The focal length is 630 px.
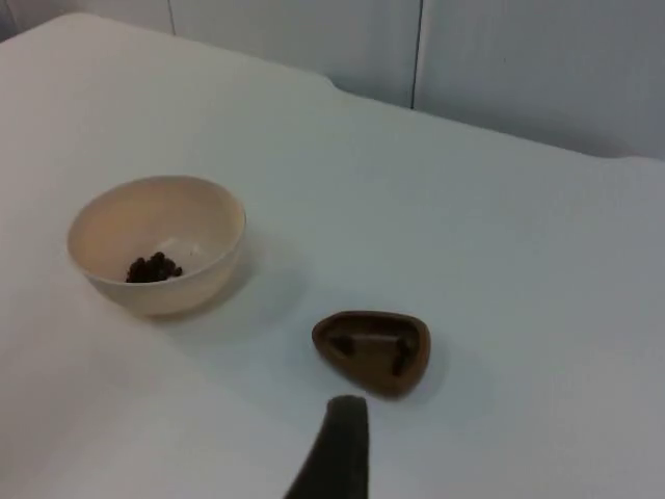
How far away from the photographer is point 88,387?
499mm

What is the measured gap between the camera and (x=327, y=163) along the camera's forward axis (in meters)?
0.724

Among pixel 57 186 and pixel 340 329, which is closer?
pixel 340 329

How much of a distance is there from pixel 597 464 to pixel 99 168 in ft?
1.907

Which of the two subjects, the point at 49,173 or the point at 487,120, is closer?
the point at 49,173

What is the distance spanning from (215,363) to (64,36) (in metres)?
0.710

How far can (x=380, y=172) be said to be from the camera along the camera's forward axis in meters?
0.711

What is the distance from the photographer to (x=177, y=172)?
2.341ft

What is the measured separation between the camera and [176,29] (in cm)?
96.7

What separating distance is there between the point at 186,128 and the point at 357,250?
0.306 meters

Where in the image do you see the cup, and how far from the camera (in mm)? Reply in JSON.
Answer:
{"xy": [373, 352], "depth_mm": 515}

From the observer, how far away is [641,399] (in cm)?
48.4

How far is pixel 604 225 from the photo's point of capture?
25.08 inches

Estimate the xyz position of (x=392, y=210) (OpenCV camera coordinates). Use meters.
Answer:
(0.064, -0.059, 0.659)

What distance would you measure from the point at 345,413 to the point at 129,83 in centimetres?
85.3

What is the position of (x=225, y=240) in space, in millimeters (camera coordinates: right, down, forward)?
(-96, -25, 579)

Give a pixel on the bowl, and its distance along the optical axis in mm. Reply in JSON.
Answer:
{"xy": [157, 242], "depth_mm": 603}

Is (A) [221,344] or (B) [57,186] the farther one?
(B) [57,186]

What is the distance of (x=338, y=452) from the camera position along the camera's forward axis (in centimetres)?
9.4
